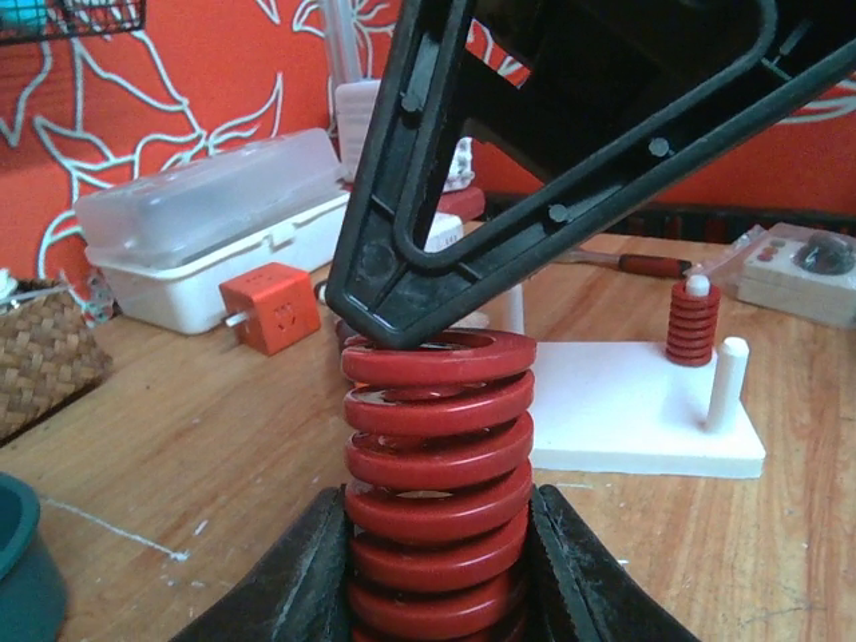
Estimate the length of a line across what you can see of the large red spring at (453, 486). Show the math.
Physical size ~ 2.9 cm
Edges: (348, 486), (531, 486)
Size in pixels = 531 - 348 = 183 px
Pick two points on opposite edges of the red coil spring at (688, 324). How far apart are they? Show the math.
Physical size ~ 2.9 cm
Edges: (669, 322), (716, 327)
Size in pixels = sqrt((716 - 669)**2 + (327 - 322)**2) = 47 px
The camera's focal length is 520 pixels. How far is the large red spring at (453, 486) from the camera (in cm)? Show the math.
Depth = focal length * physical size / size in pixels = 520 * 2.9 / 183 = 8.2 cm
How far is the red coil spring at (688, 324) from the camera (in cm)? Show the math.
Depth = focal length * physical size / size in pixels = 520 * 2.9 / 47 = 32.1 cm
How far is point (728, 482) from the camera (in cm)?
28.1
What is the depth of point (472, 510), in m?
0.07
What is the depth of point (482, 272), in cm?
7.4
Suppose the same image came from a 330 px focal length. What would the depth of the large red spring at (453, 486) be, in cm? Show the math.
Depth = focal length * physical size / size in pixels = 330 * 2.9 / 183 = 5.2 cm
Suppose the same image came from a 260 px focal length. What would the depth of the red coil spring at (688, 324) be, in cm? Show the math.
Depth = focal length * physical size / size in pixels = 260 * 2.9 / 47 = 16.0 cm
